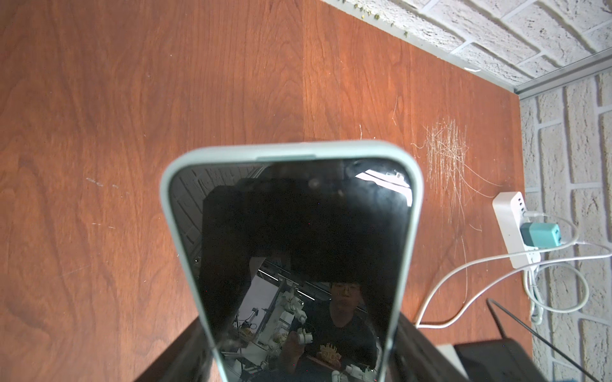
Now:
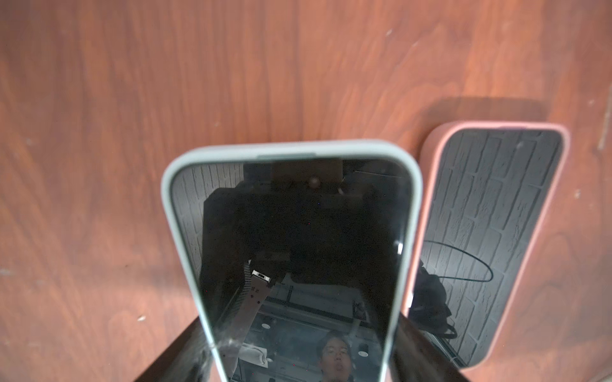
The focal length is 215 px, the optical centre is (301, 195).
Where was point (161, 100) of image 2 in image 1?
[195, 126]
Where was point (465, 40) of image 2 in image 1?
[301, 118]
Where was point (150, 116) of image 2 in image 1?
[190, 131]
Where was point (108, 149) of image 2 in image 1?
[172, 140]
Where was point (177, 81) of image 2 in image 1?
[201, 121]
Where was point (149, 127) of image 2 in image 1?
[189, 134]
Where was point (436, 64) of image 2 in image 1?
[292, 123]
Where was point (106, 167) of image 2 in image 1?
[170, 146]
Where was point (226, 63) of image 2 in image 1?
[219, 117]
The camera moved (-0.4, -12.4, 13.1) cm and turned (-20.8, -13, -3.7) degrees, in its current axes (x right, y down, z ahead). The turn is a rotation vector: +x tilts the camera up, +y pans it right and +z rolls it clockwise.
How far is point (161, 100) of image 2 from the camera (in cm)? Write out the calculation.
Match in image 1: (195, 126)
Lens distortion: small
Without the rotation = (195, 126) rotated by (20.8, 13, 3.7) degrees = (243, 28)
Shift in x = 243 - 161 = 82 px
Pixels from centre = 243 - 301 = -58 px
Depth = (focal length * move right - pixels from centre * move ahead) / shift = (215 * (-0.4) - (-58) * 13.1) / 82 = (-86 - (-759.8)) / 82 = 673.8 / 82 = 8.2 cm
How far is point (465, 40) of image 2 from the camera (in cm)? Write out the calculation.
Match in image 1: (301, 118)
Lens distortion: small, but non-square pixels can throw off triangulation
Estimated depth: about 9.4 cm
